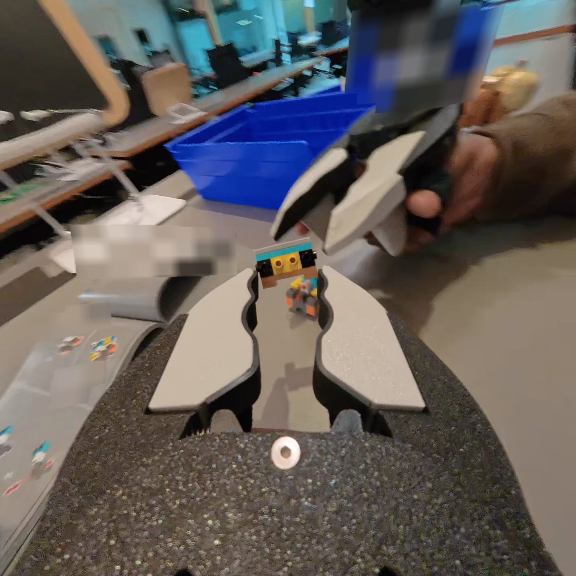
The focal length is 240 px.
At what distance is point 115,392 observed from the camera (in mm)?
66

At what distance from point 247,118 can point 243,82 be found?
272.5cm

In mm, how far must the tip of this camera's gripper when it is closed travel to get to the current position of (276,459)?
104

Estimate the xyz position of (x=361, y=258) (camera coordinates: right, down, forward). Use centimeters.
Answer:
(8.2, -3.3, 27.0)

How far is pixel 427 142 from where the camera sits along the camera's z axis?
0.437ft

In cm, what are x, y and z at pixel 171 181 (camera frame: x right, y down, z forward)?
(-28.8, -26.4, 59.6)

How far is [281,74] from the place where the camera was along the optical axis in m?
2.308

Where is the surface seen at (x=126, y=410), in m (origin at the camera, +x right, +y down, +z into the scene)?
(-0.041, 0.031, 0.061)

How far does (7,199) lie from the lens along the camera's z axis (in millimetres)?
1394

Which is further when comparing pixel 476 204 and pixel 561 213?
pixel 561 213

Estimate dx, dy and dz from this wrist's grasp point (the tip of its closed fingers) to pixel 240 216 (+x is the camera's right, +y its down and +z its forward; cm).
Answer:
(-7.8, -10.9, 25.4)

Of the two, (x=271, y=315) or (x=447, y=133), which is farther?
(x=271, y=315)

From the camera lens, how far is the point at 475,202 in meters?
0.208

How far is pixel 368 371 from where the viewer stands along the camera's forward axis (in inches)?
2.80

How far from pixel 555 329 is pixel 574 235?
121 millimetres

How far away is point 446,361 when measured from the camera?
178 millimetres

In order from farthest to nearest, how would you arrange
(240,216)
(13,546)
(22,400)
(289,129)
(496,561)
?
(289,129) > (240,216) > (22,400) > (13,546) > (496,561)

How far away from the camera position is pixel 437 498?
4.4 cm

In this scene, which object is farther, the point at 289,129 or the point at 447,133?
the point at 289,129

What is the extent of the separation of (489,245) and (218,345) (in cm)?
28.4

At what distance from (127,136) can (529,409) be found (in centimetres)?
236.3

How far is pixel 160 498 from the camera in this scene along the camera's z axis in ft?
0.143

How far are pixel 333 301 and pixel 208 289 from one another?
0.222 metres

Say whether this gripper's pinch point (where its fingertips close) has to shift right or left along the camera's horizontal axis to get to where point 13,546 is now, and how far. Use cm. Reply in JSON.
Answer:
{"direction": "left", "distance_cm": 17.6}

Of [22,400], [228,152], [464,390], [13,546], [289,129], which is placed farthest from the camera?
[289,129]

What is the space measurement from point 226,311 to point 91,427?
5.0 cm

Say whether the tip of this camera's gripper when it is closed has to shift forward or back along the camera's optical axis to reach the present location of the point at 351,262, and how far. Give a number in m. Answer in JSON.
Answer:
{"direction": "forward", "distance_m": 0.125}
